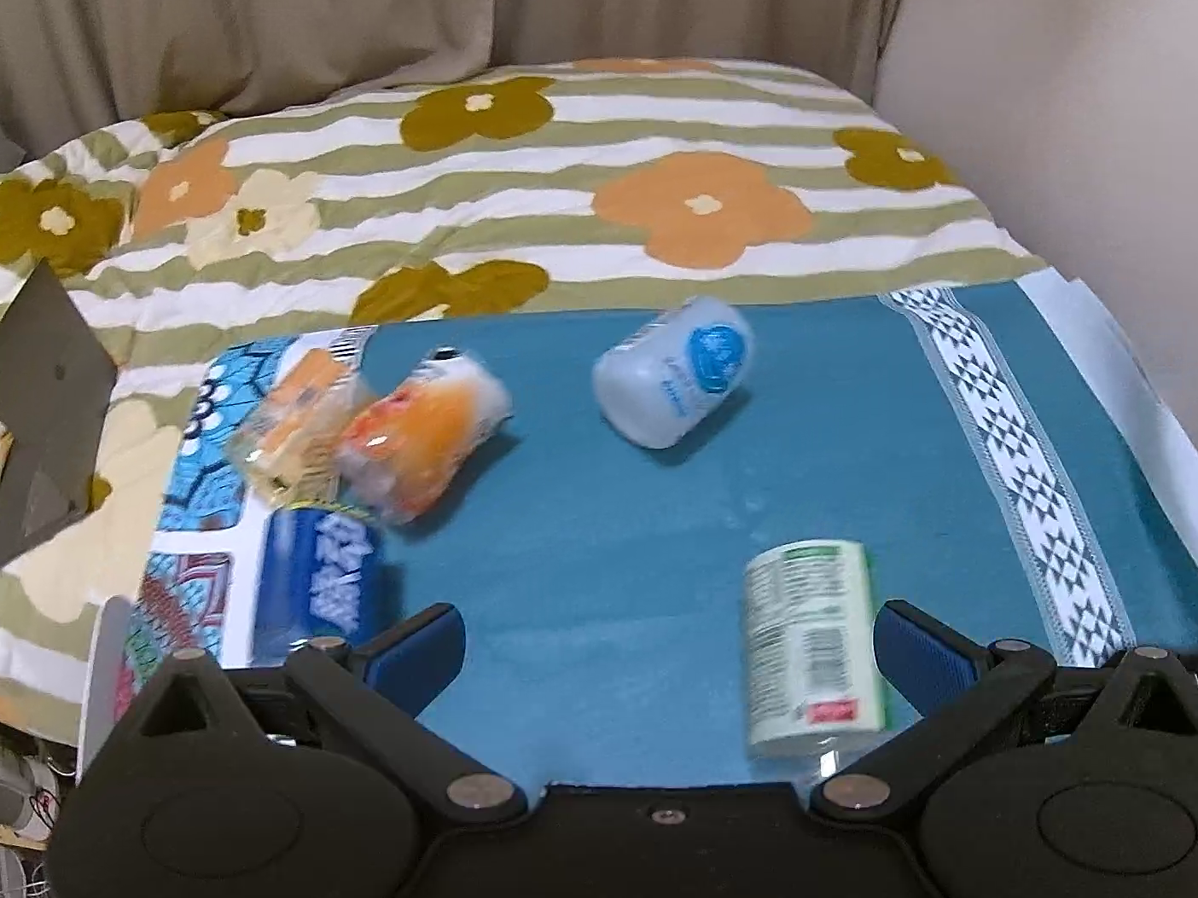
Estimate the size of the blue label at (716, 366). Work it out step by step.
Actual size ~ 3.6 cm
Edge pixels: (716, 325), (716, 393)
Size in the image = 393 - 325 = 68 px
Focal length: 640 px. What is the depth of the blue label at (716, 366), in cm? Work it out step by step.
Distance = focal length * actual size / size in the image = 640 * 3.6 / 68 = 33.9 cm
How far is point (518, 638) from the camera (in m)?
0.291
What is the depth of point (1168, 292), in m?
0.691
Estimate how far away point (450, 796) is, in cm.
5.9
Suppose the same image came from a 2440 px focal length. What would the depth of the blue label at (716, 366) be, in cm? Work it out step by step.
Distance = focal length * actual size / size in the image = 2440 * 3.6 / 68 = 129.2 cm
